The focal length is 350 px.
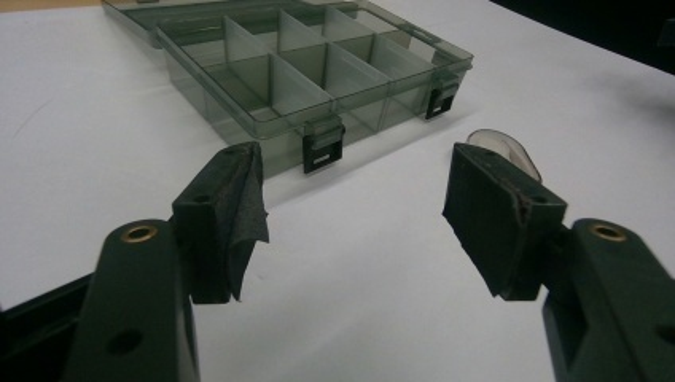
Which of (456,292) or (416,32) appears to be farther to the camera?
(416,32)

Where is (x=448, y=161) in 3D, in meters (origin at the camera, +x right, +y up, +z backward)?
(0.076, 0.021, -0.239)

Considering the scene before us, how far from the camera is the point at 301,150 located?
200 millimetres

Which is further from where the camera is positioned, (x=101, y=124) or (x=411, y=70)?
(x=411, y=70)

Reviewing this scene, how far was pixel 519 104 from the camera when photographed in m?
0.319

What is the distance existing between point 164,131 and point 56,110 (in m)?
0.069

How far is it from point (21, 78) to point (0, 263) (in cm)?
15.6

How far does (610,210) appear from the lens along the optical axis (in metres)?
0.229

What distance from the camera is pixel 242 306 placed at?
145 millimetres

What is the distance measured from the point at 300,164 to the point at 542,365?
0.156 meters

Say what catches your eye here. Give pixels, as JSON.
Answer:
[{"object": "box", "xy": [303, 67]}, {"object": "case", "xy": [503, 152]}]

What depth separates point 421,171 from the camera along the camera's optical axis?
0.746ft

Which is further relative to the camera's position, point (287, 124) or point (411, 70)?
point (411, 70)

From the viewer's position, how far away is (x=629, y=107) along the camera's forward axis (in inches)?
13.97

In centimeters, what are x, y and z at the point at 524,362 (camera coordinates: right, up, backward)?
(8.0, -7.3, -14.7)

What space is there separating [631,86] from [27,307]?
1.761ft

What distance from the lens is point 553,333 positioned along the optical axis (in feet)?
0.234

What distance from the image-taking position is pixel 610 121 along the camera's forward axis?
324mm
